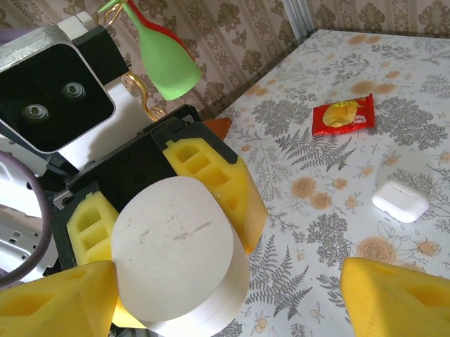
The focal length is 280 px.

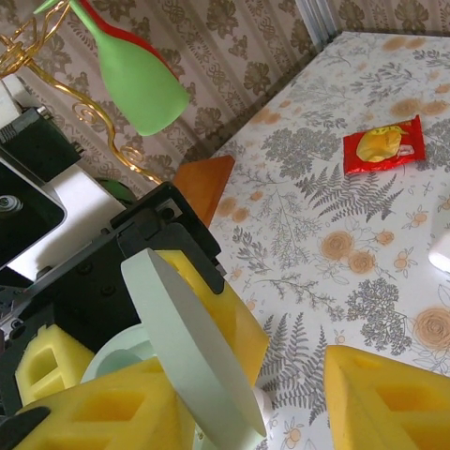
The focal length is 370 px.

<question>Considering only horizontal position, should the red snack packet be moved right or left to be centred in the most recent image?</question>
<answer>left</answer>
